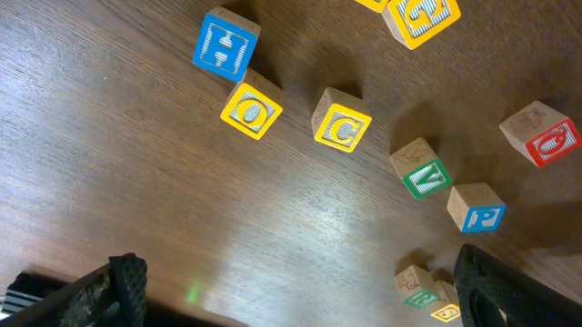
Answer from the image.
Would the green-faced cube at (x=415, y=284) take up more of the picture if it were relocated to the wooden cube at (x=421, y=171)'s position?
yes
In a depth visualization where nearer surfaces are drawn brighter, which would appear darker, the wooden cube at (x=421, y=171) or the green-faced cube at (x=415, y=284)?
the green-faced cube
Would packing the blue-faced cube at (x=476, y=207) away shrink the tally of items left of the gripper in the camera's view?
no
